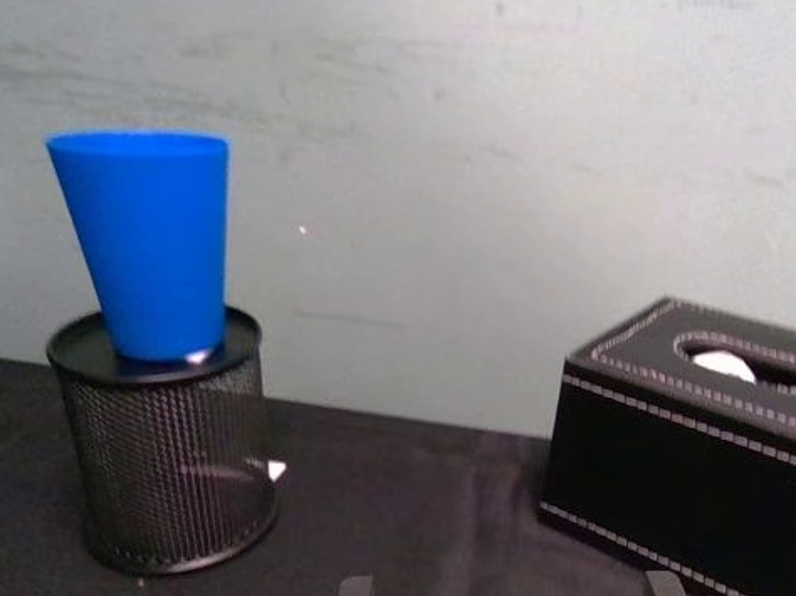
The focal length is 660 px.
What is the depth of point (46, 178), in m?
0.690
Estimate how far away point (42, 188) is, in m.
0.696
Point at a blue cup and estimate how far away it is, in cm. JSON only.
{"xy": [146, 190], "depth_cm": 22.8}
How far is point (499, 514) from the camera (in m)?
0.347
